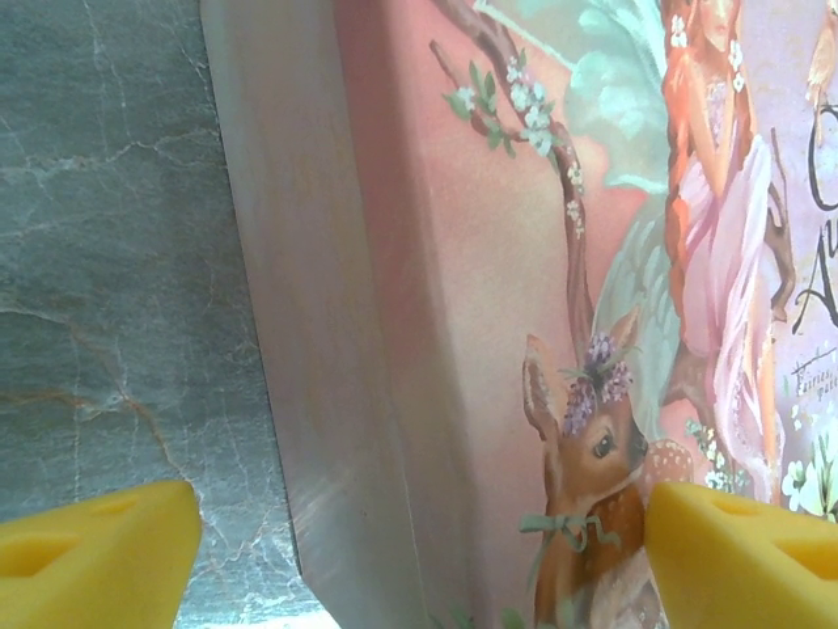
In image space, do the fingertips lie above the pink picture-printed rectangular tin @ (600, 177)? no
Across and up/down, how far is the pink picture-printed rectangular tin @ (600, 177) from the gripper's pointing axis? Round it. right by 3 cm / up by 6 cm
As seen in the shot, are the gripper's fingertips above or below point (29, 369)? below
